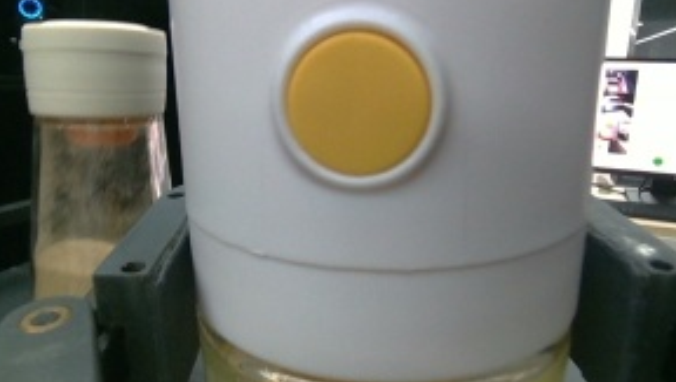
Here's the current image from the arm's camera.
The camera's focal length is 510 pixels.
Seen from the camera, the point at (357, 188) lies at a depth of 6.0 cm.
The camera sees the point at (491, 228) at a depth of 6.3 cm.
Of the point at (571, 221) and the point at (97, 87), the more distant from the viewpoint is the point at (97, 87).
